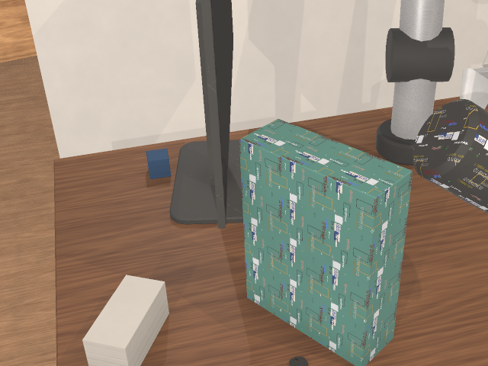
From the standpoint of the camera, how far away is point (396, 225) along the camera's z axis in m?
0.602

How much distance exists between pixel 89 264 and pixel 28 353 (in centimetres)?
89.7

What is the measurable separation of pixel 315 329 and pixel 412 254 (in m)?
0.197

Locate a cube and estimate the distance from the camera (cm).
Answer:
[158, 163], 98.1 cm

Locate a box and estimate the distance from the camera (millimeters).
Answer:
(324, 236), 620 millimeters

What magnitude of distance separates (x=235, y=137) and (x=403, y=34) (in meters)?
0.324

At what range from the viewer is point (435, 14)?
90.4 centimetres

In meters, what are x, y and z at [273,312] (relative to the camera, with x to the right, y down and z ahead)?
(0.033, 0.146, 0.737)

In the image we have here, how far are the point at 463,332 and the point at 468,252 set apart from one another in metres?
0.141

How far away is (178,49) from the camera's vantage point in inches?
49.43

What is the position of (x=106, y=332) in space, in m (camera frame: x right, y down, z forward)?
(-0.139, 0.151, 0.660)

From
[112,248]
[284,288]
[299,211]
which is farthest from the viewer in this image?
[112,248]

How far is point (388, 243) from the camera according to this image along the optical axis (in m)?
0.604

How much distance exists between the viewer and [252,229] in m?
0.697

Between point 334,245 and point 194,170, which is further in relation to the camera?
point 194,170

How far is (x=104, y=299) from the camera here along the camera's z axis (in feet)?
2.532

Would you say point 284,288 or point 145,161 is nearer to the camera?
point 284,288

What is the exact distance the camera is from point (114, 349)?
645mm

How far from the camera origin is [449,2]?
134.8 cm
